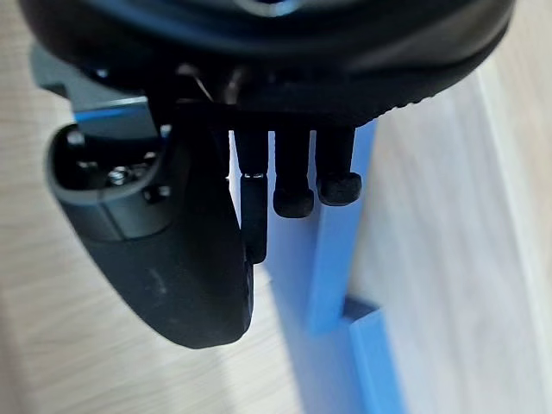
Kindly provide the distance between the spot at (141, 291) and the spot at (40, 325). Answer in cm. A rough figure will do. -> roughly 39 cm
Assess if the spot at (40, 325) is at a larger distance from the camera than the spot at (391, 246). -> yes
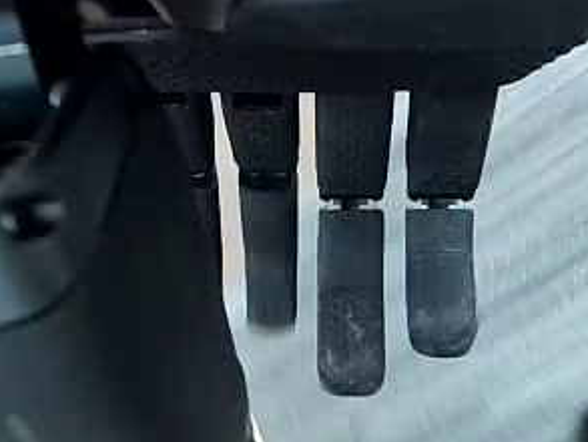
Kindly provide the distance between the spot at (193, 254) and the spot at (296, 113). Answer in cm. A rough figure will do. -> roughly 7 cm
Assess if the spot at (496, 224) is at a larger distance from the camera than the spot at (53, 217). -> yes
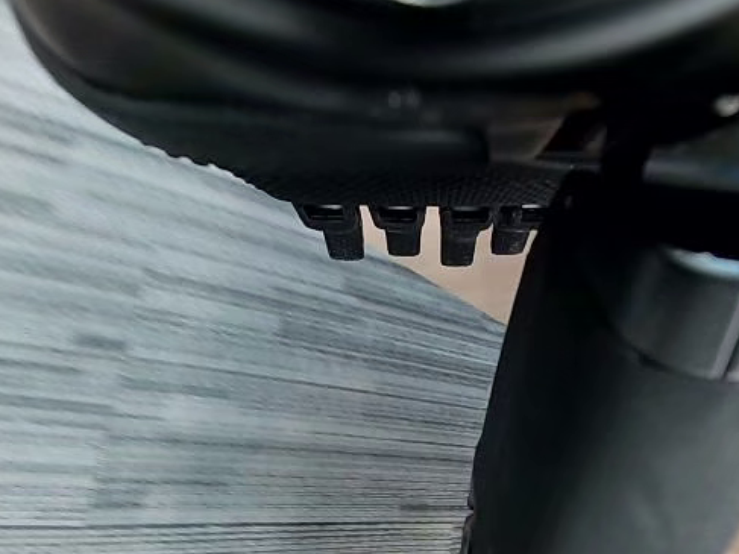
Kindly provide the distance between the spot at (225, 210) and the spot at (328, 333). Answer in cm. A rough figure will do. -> roughly 20 cm
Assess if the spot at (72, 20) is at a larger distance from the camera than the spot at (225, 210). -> no
